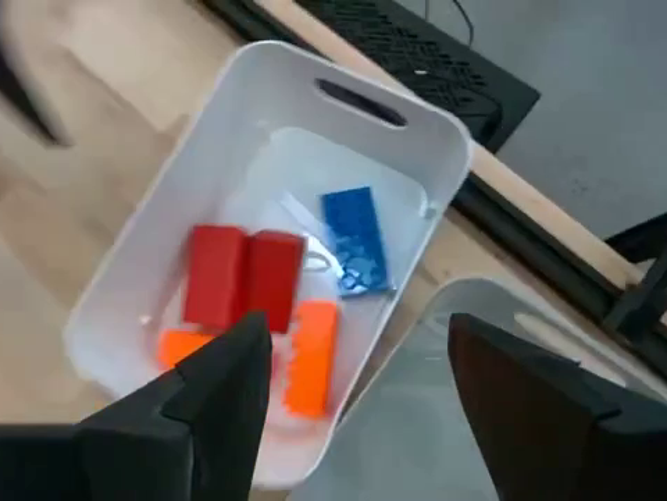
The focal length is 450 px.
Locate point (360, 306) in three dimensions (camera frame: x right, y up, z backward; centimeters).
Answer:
(1.7, -3.5, -28.2)

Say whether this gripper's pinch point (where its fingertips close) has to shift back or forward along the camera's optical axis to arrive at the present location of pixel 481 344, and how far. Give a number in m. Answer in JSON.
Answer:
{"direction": "back", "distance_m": 0.020}

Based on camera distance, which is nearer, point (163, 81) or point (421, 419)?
point (421, 419)

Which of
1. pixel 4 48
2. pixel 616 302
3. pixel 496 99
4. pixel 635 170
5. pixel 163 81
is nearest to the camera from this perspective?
pixel 4 48

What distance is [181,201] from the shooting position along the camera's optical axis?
267mm

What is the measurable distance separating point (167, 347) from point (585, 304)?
0.792ft

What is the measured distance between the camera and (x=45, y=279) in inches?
12.13

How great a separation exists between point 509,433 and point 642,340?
0.22m

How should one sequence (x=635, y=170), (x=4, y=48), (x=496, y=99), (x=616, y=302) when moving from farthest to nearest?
(x=635, y=170) > (x=496, y=99) > (x=616, y=302) > (x=4, y=48)

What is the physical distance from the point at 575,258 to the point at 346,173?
15.1 centimetres

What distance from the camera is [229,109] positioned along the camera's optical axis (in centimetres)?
27.1

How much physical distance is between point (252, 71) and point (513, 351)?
231 mm

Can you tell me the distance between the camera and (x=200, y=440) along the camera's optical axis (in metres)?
0.06

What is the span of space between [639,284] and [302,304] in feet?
0.62

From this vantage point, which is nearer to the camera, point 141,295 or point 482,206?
point 141,295

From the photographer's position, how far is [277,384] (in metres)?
0.27

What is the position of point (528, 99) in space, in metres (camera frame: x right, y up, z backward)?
(0.254, 0.196, -0.596)

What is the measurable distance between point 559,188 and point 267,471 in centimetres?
114.1

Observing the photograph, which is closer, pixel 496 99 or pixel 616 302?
pixel 616 302

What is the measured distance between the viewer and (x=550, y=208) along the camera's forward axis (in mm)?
281

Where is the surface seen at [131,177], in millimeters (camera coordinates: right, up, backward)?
(-145, 52, -321)

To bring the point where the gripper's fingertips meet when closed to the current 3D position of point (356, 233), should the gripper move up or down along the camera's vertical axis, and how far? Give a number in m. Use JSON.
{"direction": "up", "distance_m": 0.030}

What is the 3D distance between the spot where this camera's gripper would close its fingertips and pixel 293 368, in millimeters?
160

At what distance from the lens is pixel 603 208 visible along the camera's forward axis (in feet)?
3.71

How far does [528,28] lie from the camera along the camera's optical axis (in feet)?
4.18

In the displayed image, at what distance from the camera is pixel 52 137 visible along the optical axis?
232mm

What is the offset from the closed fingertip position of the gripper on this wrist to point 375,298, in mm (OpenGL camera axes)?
(18, -10, -173)
